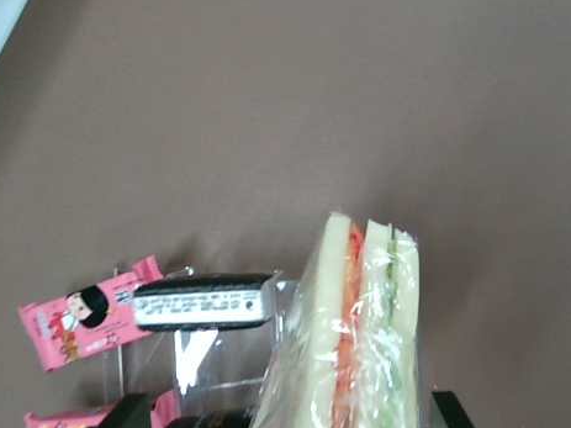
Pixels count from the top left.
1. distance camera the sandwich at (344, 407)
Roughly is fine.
7 inches
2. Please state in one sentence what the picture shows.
The picture shows a sandwich in clear wrapping beside pink packets bearing a cartoon figure, a dark package with a white label, and clear plastic packaging.
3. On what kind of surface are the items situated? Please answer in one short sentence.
The items are on a brownish-grey surface.
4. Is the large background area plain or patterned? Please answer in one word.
Plain
